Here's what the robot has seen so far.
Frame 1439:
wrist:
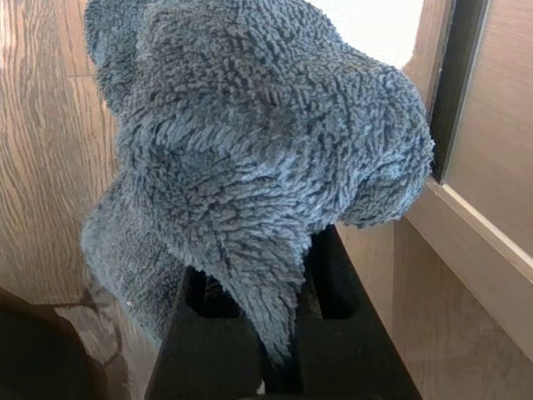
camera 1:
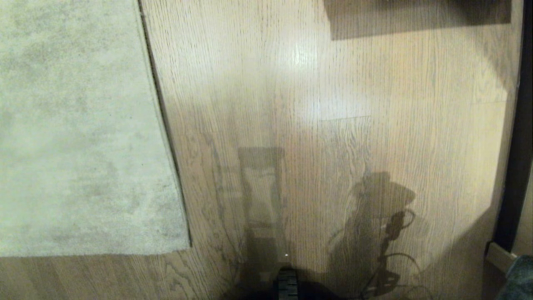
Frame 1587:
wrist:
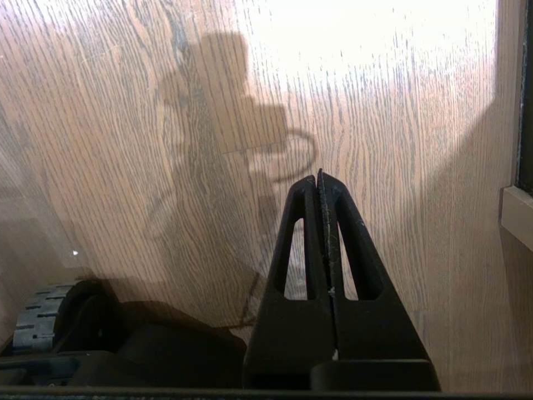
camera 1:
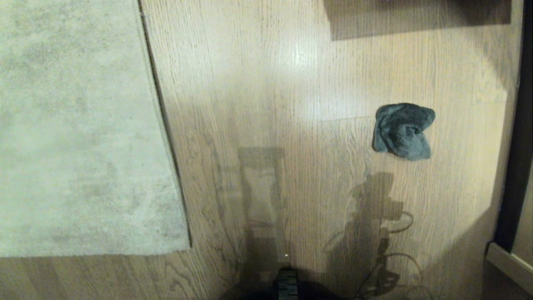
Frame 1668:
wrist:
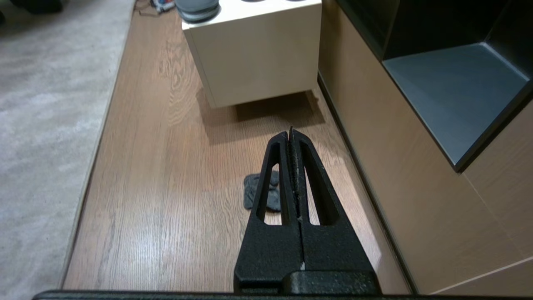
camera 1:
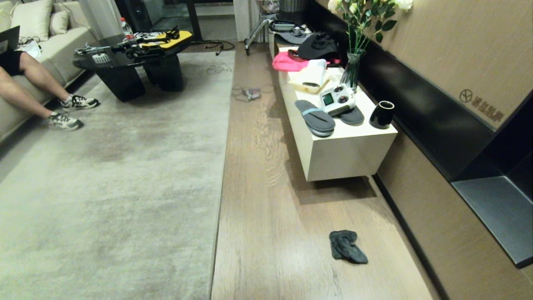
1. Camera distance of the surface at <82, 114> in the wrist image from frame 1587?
Approximately 44.8 cm.
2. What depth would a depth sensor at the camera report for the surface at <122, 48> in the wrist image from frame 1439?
Approximately 13.5 cm.
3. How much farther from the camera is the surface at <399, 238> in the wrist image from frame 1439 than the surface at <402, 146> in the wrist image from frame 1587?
13.1 cm.
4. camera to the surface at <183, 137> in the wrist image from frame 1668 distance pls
Approximately 100.3 cm.
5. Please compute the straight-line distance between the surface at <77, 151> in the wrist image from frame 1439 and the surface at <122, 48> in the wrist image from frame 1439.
Approximately 34.7 cm.
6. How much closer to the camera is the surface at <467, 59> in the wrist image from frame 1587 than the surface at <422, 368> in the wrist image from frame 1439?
32.3 cm.
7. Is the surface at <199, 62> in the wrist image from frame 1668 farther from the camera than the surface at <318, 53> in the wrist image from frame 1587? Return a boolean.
True
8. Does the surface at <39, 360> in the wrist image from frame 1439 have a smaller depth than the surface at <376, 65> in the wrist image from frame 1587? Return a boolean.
False
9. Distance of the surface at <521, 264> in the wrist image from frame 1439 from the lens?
Approximately 37.3 cm.
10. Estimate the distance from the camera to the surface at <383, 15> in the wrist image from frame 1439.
Approximately 43.5 cm.
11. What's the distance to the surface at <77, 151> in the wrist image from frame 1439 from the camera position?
Approximately 44.8 cm.
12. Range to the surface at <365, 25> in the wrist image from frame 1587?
Approximately 39.9 cm.
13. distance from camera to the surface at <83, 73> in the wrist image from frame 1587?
Approximately 42.9 cm.
